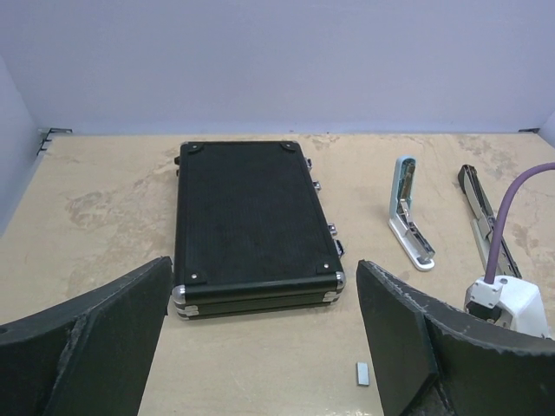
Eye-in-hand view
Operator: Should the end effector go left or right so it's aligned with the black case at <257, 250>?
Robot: I'd say left.
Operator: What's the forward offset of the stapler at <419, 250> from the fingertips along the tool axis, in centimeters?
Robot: 21.1 centimeters or so.
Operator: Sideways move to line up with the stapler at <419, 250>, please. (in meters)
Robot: Roughly 0.215 meters right.
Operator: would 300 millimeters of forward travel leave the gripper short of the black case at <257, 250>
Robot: no
